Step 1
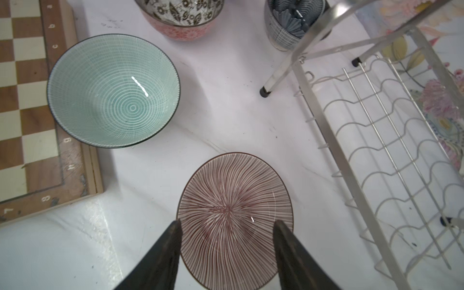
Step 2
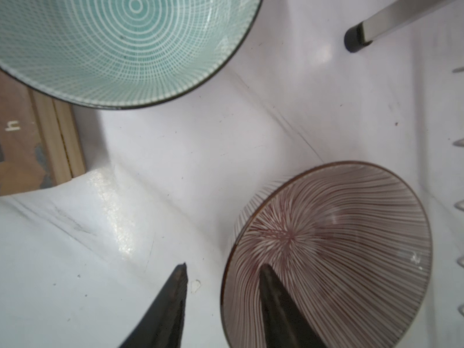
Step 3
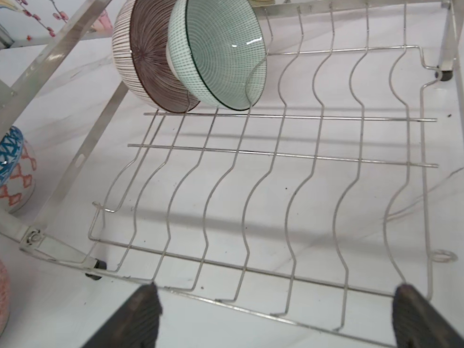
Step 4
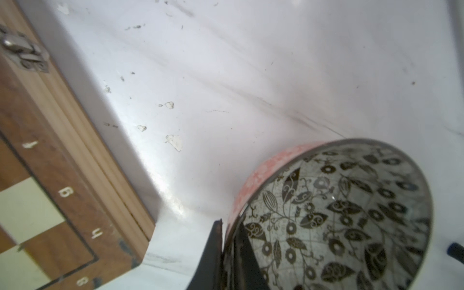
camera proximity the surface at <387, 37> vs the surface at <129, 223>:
The surface at <129, 223>.
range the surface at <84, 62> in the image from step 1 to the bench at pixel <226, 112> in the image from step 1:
0.169m.
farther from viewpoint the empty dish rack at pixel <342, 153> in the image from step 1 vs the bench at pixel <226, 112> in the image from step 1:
The bench.
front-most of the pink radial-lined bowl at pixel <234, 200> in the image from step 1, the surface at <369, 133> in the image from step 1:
The pink radial-lined bowl at pixel <234, 200> in the image from step 1.
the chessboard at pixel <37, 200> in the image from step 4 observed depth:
0.080m.
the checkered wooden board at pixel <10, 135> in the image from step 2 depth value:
0.082m.
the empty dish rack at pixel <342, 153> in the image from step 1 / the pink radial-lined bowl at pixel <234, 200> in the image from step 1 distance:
0.128m.
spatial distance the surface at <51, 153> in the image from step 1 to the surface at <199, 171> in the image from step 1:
0.143m.
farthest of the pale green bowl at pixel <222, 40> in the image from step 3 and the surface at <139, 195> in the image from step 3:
The surface at <139, 195> in the image from step 3.
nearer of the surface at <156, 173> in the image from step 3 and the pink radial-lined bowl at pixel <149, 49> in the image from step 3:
The pink radial-lined bowl at pixel <149, 49> in the image from step 3.
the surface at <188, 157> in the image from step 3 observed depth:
0.361m.
